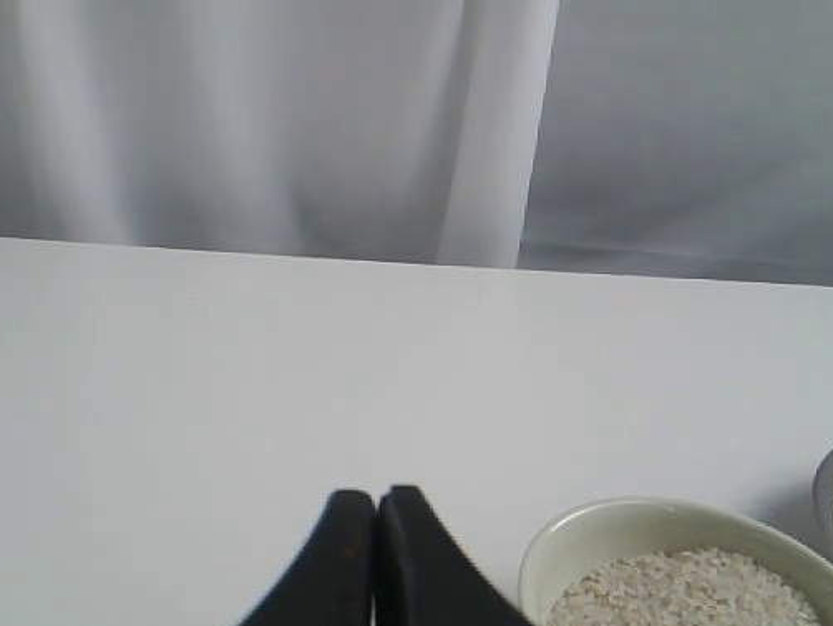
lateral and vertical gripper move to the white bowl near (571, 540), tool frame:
8.2 centimeters to the right / 11.5 centimeters down.
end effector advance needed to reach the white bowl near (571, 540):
18.9 centimeters.
